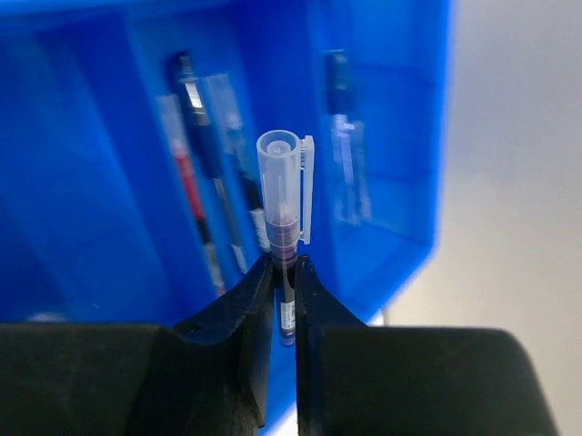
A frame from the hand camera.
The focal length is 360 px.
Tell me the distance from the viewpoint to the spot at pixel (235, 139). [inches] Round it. 8 inches
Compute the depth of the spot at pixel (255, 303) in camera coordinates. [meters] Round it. 0.09 meters
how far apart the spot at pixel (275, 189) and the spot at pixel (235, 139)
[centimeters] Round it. 10 centimeters
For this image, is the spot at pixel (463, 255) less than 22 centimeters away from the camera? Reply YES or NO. NO
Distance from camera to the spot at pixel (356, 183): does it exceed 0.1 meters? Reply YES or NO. YES
